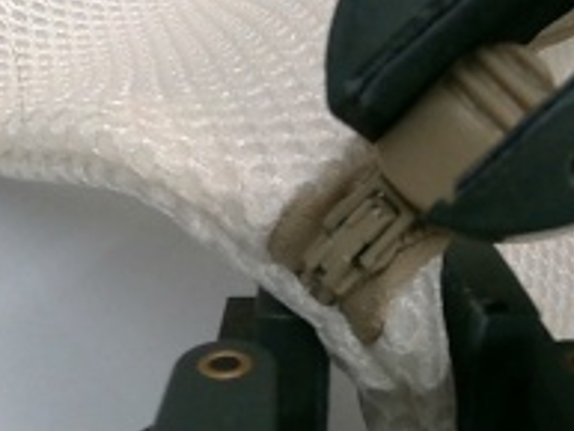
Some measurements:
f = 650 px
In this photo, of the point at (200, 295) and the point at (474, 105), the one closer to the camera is the point at (474, 105).
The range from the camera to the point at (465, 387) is 69 millimetres.
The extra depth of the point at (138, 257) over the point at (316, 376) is 54 millimetres.
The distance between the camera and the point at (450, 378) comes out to 71 millimetres.
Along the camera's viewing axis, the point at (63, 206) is 124 millimetres out.
